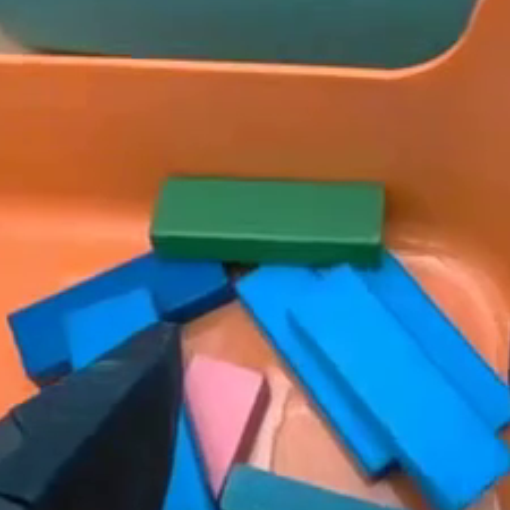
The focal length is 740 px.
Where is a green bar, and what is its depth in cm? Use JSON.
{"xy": [266, 218], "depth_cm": 24.3}
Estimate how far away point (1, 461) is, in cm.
6.6
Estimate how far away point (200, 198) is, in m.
0.25
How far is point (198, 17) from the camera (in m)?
0.27
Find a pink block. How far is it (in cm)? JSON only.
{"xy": [221, 418], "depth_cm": 22.4}
